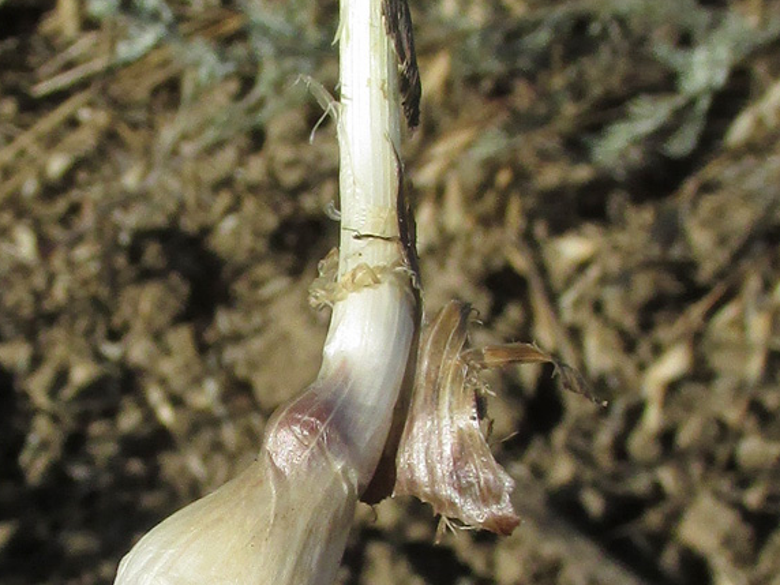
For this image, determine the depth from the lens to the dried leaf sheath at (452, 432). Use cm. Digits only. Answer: 12.9
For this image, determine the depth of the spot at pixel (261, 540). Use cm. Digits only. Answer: 12.5
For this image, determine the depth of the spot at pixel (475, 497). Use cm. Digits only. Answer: 12.8
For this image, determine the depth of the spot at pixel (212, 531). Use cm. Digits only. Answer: 12.6
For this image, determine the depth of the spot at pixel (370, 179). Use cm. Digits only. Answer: 13.1
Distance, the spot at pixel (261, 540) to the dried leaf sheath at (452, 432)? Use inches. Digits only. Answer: 0.7
